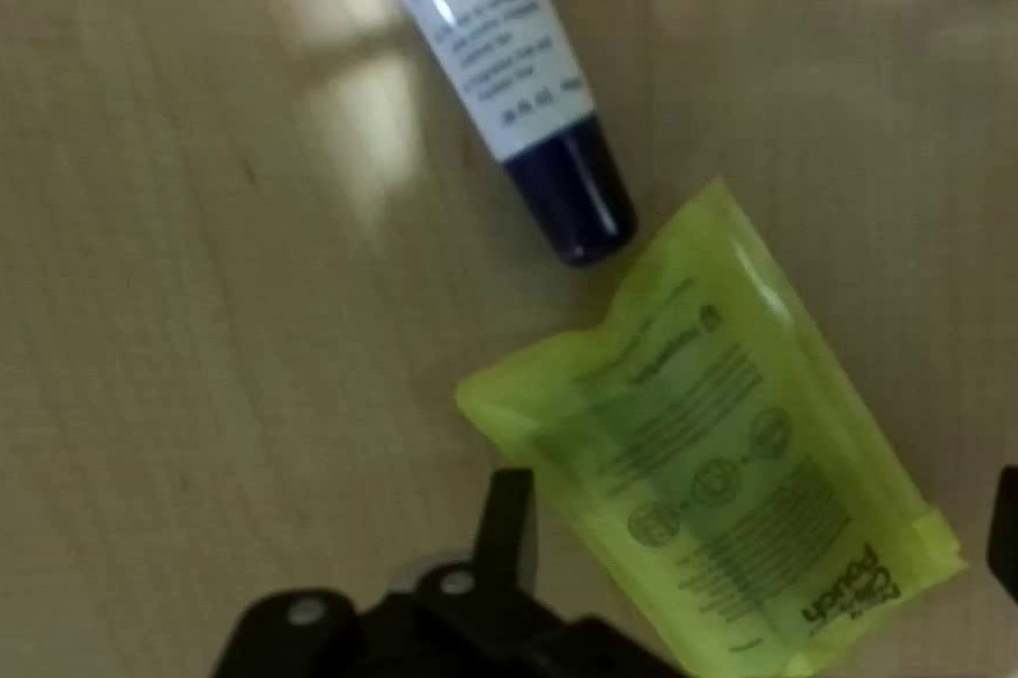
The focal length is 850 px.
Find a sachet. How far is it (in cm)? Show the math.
Position in the image: (717, 462)
Edges: (605, 315), (860, 636)
Size in the image = √((860 - 605)² + (636 - 315)²) = 410 px
Actual size ≈ 8.2 cm
Depth = focal length · actual size / size in the image = 850 · 8.2 / 410 = 17.0 cm
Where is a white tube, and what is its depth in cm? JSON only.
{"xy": [530, 104], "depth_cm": 13.4}
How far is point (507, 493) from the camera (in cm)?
14.3
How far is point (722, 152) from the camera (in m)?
0.16
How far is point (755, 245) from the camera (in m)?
0.15
